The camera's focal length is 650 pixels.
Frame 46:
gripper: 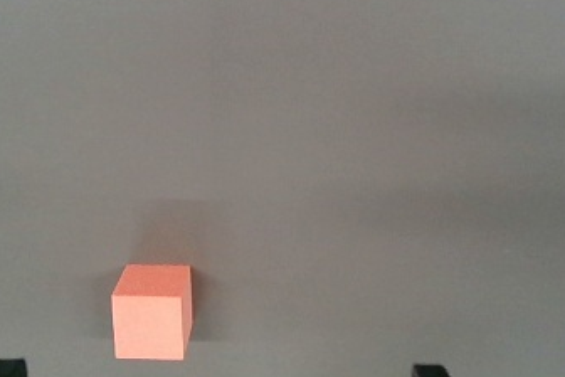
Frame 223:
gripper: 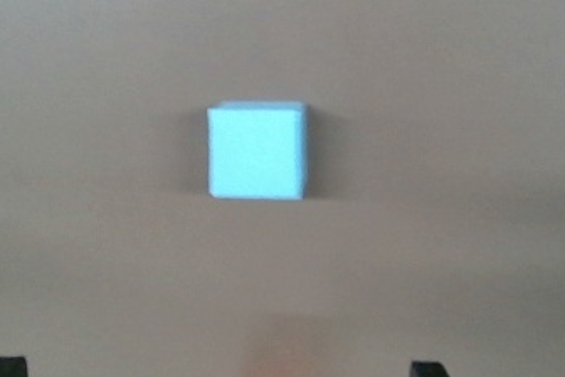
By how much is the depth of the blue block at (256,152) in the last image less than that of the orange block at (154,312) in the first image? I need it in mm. 126 mm
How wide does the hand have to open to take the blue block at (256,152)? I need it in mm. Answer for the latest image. 66 mm
